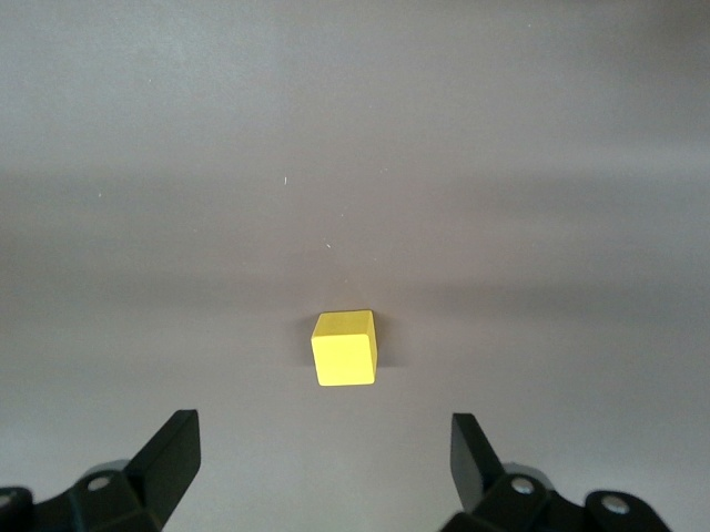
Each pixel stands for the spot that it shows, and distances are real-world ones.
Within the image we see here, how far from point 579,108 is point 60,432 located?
0.630m

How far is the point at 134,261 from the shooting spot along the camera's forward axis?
408mm

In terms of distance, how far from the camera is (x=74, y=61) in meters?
0.348

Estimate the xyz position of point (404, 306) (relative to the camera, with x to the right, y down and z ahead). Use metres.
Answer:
(0.043, 0.036, 0.398)

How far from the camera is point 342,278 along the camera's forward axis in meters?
0.394

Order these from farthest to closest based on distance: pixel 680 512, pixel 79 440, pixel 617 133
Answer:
pixel 79 440 > pixel 680 512 > pixel 617 133

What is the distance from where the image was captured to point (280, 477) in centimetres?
48.9

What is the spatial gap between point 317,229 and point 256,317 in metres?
0.110

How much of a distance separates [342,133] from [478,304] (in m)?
0.192

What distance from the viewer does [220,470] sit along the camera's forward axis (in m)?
0.494

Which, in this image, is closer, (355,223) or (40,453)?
(355,223)

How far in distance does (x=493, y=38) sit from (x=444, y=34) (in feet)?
0.118

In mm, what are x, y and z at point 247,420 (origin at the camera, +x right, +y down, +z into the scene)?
(-119, 166, 464)

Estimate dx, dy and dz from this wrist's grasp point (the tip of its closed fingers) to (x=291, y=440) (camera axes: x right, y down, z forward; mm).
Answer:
(-62, 129, 304)

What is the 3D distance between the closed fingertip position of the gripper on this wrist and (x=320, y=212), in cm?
23.7

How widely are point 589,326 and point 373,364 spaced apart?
0.199m

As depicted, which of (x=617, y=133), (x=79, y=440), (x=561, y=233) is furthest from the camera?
(x=79, y=440)

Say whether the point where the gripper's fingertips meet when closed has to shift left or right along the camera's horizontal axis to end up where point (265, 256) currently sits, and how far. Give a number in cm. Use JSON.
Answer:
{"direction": "left", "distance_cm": 7.3}

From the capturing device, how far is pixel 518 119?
33.1 centimetres

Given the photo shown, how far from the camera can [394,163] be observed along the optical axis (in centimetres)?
35.3

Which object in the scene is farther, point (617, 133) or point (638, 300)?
point (638, 300)

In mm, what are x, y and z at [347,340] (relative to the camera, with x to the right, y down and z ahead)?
(-8, 61, 357)

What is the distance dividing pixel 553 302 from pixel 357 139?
0.223m

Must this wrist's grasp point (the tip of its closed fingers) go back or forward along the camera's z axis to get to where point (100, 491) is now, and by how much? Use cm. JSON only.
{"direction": "back", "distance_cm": 6.1}

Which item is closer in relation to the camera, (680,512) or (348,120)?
(348,120)

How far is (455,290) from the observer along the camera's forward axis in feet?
1.270

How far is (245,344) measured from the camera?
429mm
